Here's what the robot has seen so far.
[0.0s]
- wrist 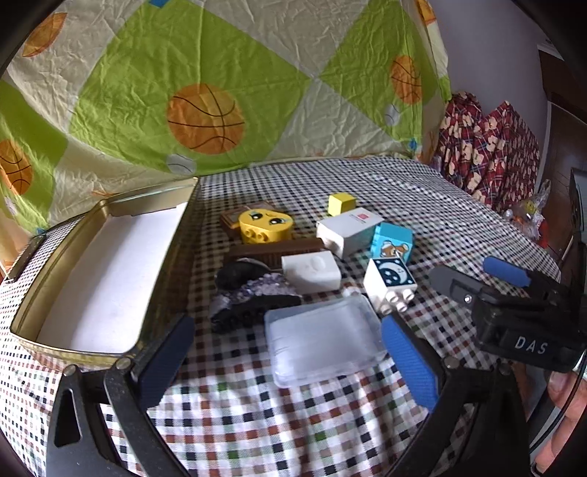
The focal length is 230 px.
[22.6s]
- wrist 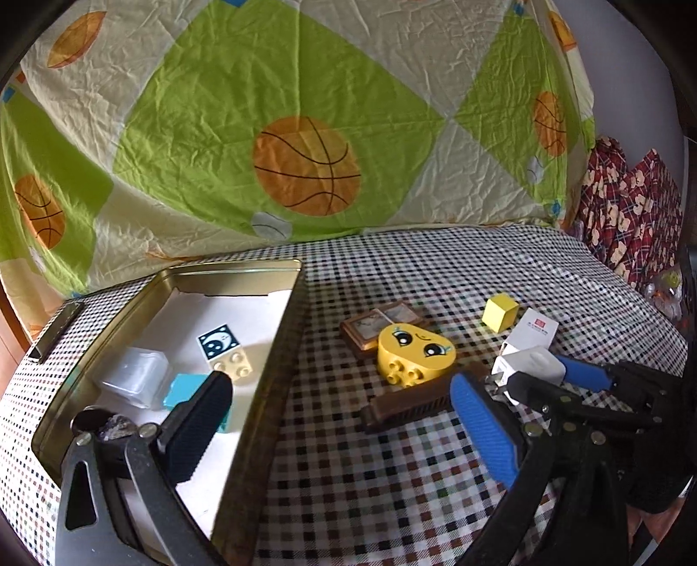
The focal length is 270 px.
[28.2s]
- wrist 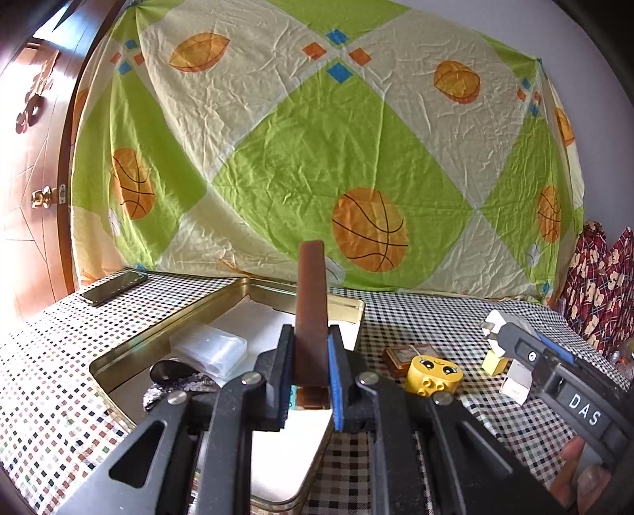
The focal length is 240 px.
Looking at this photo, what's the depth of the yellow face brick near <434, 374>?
209 millimeters

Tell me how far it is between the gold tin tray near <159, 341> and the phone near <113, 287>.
270 millimeters

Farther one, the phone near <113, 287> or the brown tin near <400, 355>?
The phone

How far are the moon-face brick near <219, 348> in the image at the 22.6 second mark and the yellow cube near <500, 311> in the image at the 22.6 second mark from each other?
256 millimeters

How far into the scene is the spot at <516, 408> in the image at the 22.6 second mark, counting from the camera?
165 millimeters

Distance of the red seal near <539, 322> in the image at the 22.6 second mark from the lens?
207 millimeters

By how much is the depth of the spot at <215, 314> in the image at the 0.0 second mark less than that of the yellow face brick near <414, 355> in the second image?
34 millimeters

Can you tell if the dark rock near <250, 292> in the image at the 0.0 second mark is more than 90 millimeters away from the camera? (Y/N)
Y

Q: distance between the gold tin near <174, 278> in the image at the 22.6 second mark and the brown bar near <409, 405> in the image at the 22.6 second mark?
313 millimeters

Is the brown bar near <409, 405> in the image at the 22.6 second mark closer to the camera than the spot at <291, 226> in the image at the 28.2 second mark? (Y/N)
Y

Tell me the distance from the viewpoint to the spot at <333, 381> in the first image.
132 millimeters

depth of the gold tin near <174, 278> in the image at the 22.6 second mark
300 millimeters

